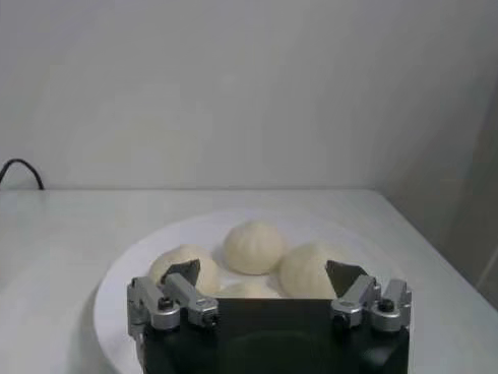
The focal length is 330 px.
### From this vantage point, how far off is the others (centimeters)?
37.4 centimetres or so.

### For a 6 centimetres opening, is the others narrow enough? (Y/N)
N

